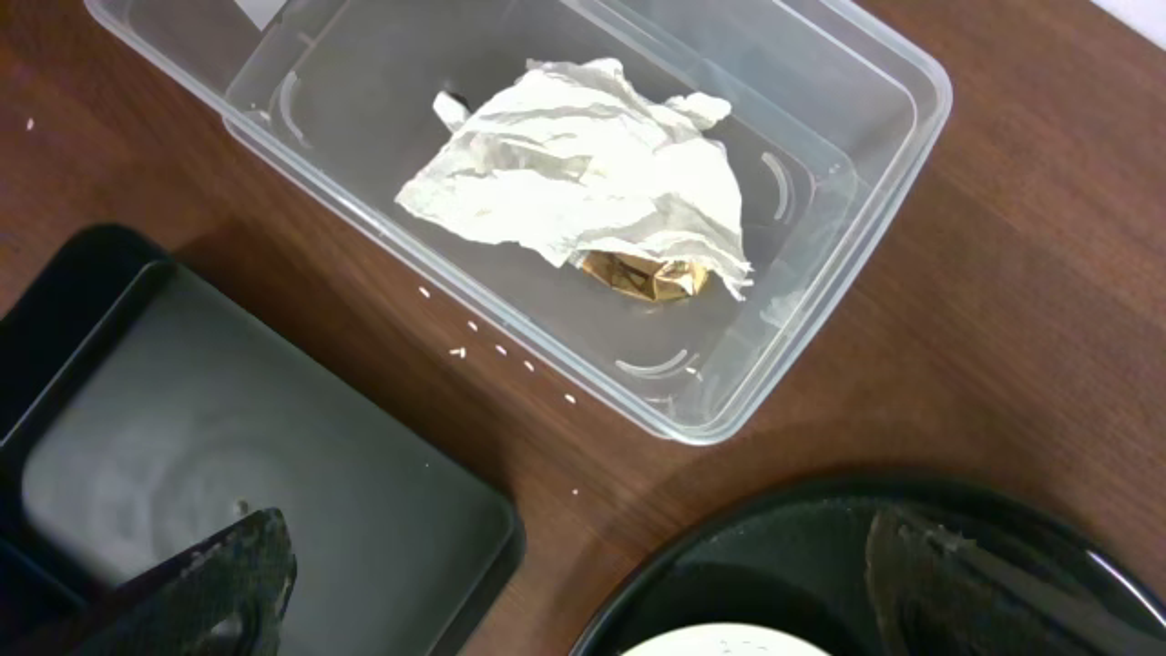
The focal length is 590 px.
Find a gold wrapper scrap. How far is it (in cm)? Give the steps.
Pixel: (653, 281)
Opposite edges: (584, 270), (702, 286)
Size in pixels = sqrt((702 - 584)^2 + (286 - 270)^2) = 119 px
Physical size: about 6.0 cm
Depth = focal length * physical size / size in pixels = 590 * 6.0 / 119 = 29.7 cm
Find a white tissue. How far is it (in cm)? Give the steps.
Pixel: (580, 170)
Opposite edges: (451, 138), (738, 190)
Size in pixels = sqrt((738 - 451)^2 + (190 - 138)^2) = 292 px
Physical size: about 14.7 cm
Depth = focal length * physical size / size in pixels = 590 * 14.7 / 292 = 29.7 cm
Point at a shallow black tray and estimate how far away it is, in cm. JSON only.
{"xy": [762, 567], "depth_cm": 31.1}
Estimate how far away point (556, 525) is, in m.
0.315
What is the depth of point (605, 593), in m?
0.311
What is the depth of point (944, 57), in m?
0.354
